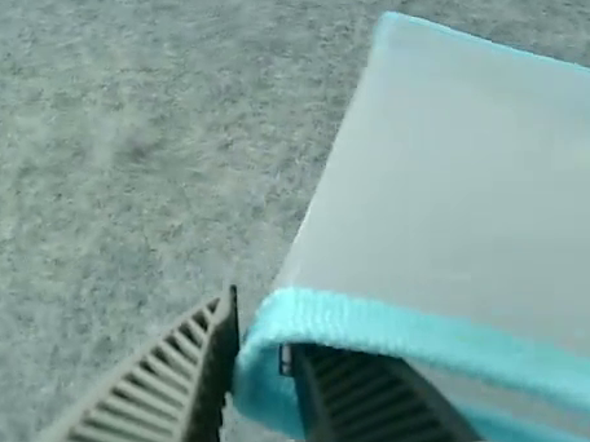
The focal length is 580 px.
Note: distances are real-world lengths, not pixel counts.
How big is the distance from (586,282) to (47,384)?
0.19 meters

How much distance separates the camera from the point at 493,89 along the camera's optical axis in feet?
0.81

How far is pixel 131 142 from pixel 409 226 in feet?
0.42

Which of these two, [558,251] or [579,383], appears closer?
[579,383]

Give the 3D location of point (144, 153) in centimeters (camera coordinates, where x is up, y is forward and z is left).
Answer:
(2.9, 25.0, 6.4)

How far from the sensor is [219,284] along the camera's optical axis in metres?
0.22

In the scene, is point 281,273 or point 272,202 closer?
point 281,273

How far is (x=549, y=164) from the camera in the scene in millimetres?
223

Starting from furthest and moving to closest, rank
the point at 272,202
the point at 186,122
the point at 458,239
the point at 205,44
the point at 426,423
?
1. the point at 205,44
2. the point at 186,122
3. the point at 272,202
4. the point at 458,239
5. the point at 426,423

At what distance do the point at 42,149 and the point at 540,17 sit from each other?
246 mm

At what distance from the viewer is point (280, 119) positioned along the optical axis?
25.9 centimetres

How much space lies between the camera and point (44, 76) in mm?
273

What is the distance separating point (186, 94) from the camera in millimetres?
267

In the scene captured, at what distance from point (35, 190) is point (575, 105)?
227 mm

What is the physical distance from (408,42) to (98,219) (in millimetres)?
156

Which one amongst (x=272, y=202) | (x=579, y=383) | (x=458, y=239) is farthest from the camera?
(x=272, y=202)

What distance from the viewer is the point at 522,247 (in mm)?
204

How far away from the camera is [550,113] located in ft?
0.79

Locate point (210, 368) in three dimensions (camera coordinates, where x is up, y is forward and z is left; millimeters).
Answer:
(-26, 105, 15)

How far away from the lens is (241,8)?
0.967 feet

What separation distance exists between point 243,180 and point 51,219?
78 mm

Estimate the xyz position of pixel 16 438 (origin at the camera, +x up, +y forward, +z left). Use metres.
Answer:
(-0.071, 0.193, 0.091)

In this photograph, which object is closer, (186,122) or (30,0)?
(186,122)
